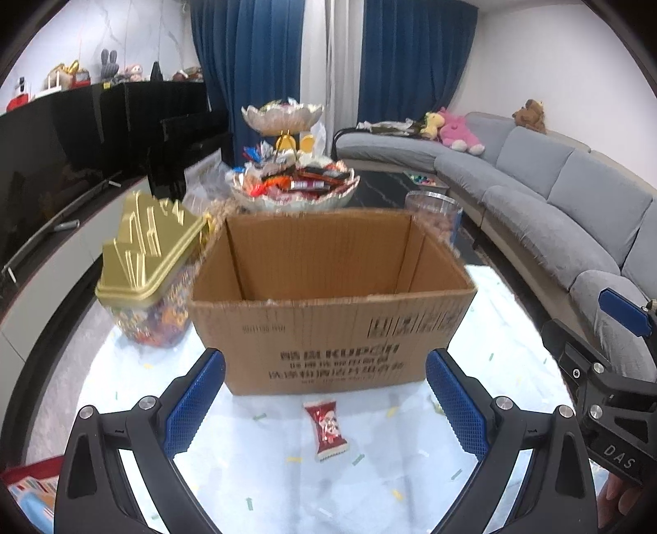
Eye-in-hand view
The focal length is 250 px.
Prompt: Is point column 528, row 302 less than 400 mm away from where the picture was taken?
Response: No.

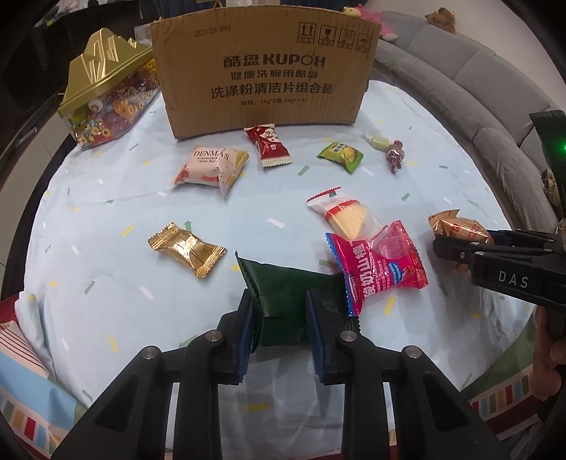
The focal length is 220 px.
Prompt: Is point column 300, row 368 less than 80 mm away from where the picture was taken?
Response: No.

